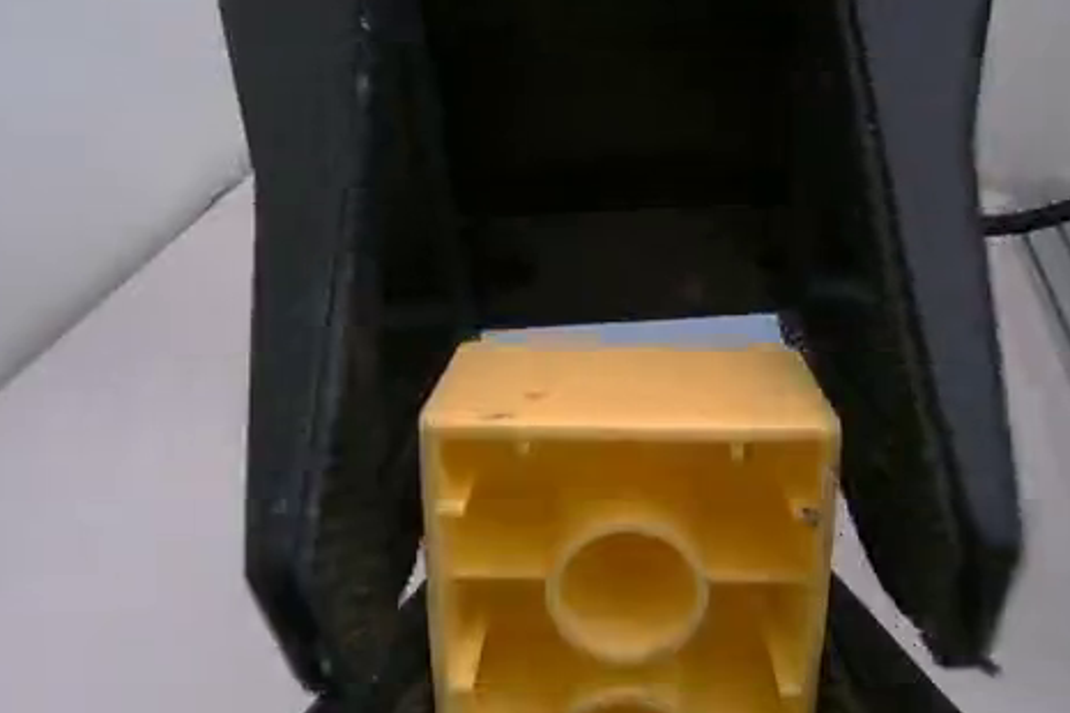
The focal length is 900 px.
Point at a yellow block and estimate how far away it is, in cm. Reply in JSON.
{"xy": [629, 497], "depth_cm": 6.9}
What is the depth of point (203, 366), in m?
0.569
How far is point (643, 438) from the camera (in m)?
0.066
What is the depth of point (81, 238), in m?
0.606
